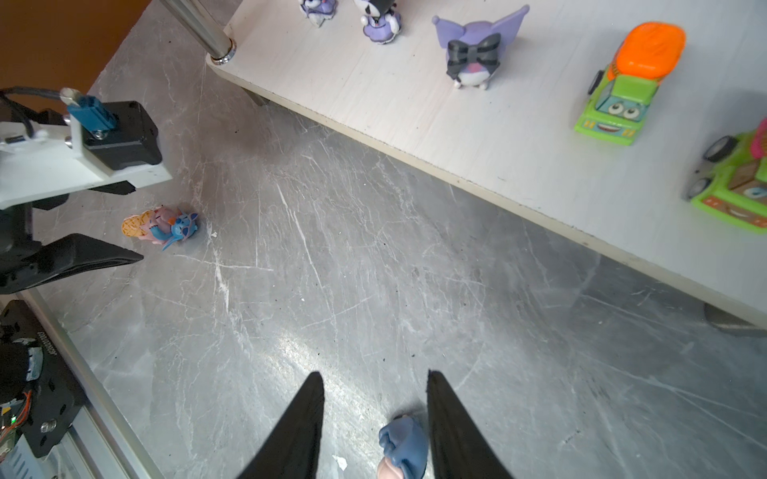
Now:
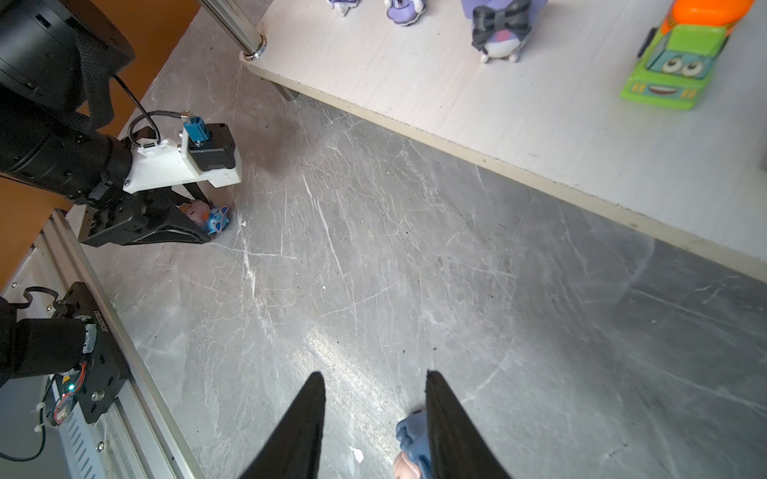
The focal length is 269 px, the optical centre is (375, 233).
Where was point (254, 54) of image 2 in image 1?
[223, 58]
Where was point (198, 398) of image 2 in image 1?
[169, 420]
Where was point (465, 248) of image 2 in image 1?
[439, 259]
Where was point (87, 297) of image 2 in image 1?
[29, 316]
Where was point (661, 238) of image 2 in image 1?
[606, 254]
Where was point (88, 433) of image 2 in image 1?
[37, 468]
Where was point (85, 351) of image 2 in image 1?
[30, 378]
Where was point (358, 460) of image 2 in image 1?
[342, 468]
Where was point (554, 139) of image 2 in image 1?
[519, 165]
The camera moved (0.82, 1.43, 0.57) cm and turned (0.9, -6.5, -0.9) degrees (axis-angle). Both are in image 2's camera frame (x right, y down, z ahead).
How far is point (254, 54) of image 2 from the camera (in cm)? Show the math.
Same point in image 1: (223, 58)
Lens distortion: small, but non-square pixels can throw off triangulation
Estimated depth ~ 28.5 cm
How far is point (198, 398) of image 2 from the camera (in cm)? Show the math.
Same point in image 1: (169, 420)
Lens distortion: small, but non-square pixels can throw off triangulation
Estimated depth ~ 28.1 cm
